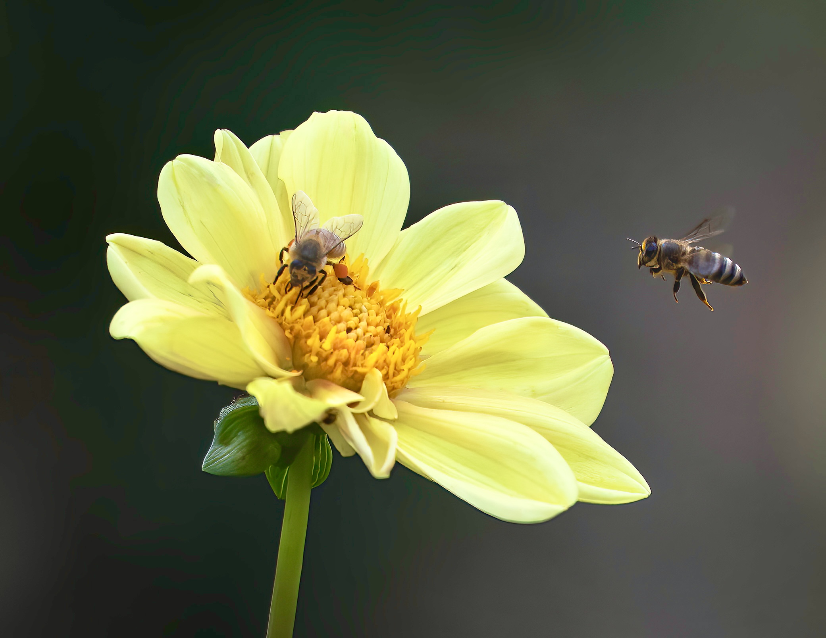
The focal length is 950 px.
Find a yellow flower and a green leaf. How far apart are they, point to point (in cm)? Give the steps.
Yellow flower: pixel (379, 330), depth ≈ 12.2 cm
Green leaf: pixel (241, 441), depth ≈ 10.8 cm
Offset across the image ≈ 2.0 cm
Depth offset = 12.2 - 10.8 = 1.4 cm
Distance = sqrt(offset across the image^2 + depth offset^2) = sqrt(2.0^2 + 1.4^2) = 2.4 cm
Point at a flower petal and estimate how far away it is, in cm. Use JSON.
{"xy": [554, 429], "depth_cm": 12.0}
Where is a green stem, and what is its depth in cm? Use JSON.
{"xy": [291, 544], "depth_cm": 10.9}
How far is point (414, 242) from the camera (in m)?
0.139
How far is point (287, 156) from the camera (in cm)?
13.1
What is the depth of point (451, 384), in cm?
13.1
